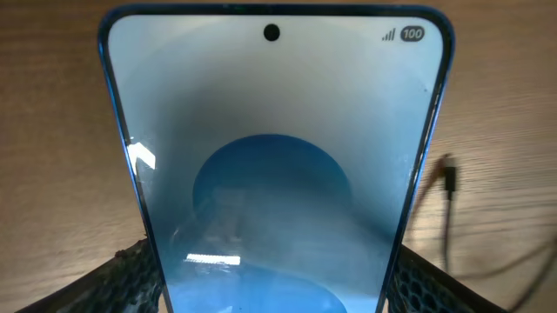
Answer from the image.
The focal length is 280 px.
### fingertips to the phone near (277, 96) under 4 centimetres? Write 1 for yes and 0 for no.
0

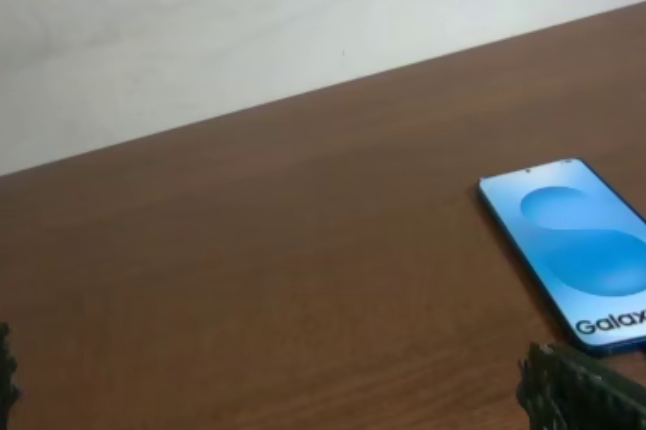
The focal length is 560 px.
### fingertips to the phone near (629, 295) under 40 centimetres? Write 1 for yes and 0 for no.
1

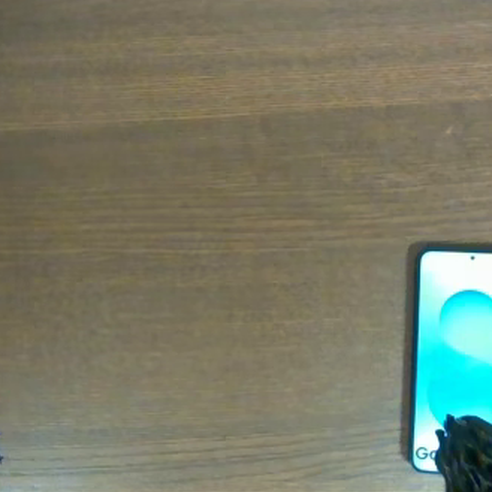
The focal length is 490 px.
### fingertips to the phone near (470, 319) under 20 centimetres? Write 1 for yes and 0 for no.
0

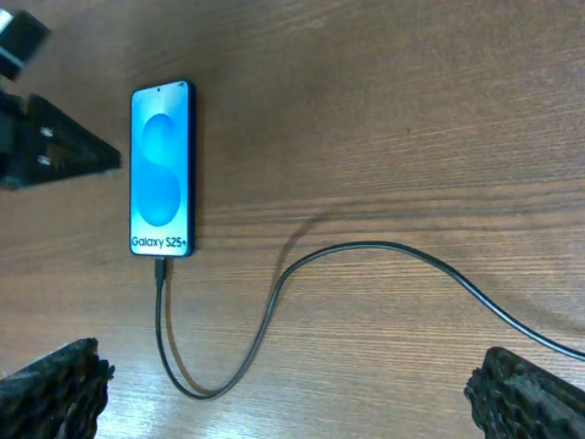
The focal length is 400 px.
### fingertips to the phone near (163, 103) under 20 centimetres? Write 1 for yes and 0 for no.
0

